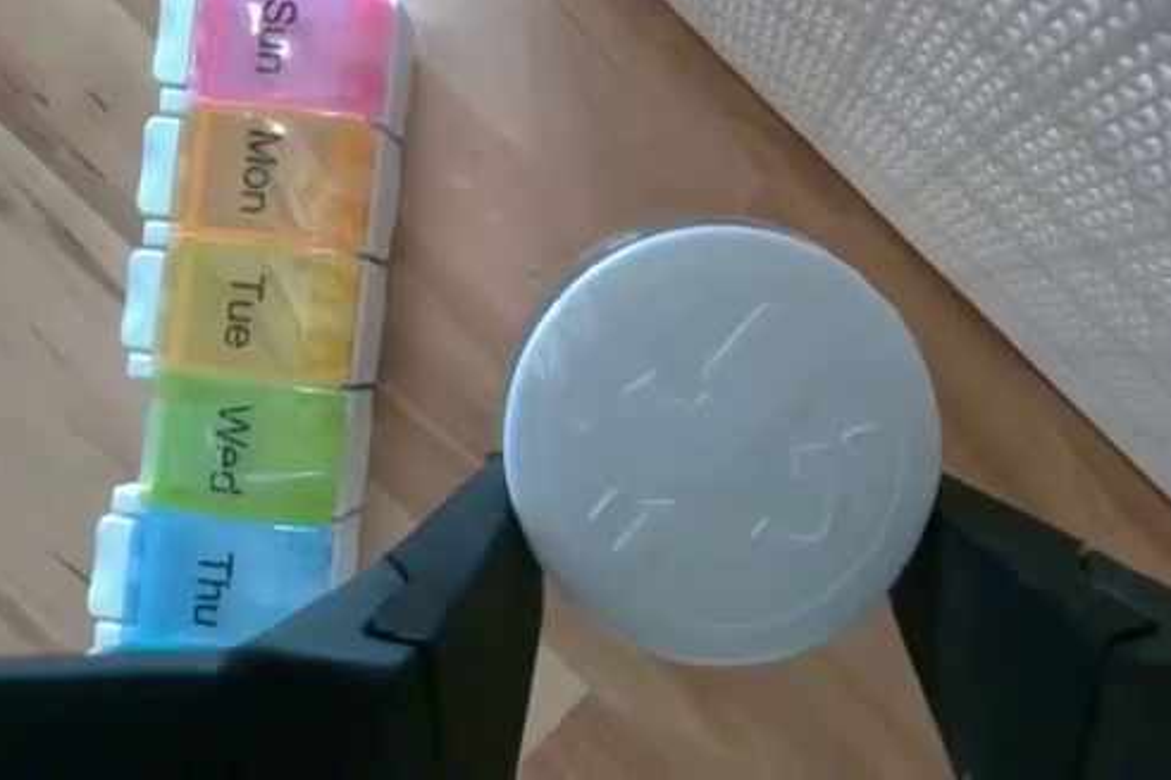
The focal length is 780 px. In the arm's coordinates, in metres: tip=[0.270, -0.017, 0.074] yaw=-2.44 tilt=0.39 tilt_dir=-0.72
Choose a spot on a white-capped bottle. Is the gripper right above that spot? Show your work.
White-capped bottle: pixel (723, 502)
Where the gripper would land: (723, 483)
Offset right in the image ≈ 0.000 m
Offset up in the image ≈ 0.001 m
Image right, in the arm's axes = (cos(yaw), sin(yaw)) = (cos(-2.44), sin(-2.44)) = (-0.764, -0.645)
Image up, in the arm's axes = (-sin(yaw), cos(yaw)) = (0.645, -0.764)
Move = offset right * image right + offset up * image up = 0.000 * (-0.764, -0.645) + 0.001 * (0.645, -0.764) = (0.001, -0.001) m
New position = tip + move = (0.270, -0.017) + (0.001, -0.001) = (0.271, -0.018) m
Distance to move = sqrt(0.001^2 + (-0.001)^2) = 0.001 m
Lined up (within 0.02 m)? 0.001 < 0.02, so yes
